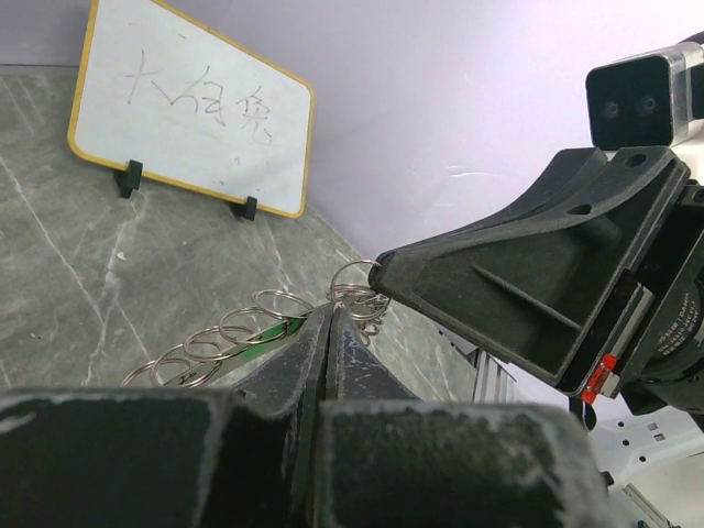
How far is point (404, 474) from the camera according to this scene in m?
0.031

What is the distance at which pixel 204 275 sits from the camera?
0.474 m

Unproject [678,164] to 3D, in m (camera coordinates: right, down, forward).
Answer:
(0.123, -0.038, 0.160)

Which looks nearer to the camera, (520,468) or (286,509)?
(520,468)

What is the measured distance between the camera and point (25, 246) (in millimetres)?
366

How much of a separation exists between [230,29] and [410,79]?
31.9cm

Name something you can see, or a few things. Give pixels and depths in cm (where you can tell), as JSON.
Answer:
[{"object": "grey marbled table", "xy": [66, 276], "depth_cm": 37.2}, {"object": "small green-headed silver key", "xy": [262, 333]}]

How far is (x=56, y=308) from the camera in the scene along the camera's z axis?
34.9cm

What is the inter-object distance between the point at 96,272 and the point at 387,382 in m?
0.392

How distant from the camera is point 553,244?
0.542 feet

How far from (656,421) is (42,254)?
0.600 metres

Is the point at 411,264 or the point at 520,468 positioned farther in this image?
the point at 411,264

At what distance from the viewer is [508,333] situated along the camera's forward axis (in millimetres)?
166

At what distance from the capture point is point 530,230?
0.155 metres

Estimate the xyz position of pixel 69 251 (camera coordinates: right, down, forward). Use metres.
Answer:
(-0.257, -0.014, 0.390)

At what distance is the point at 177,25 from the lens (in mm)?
511

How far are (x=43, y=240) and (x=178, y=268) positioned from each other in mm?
122
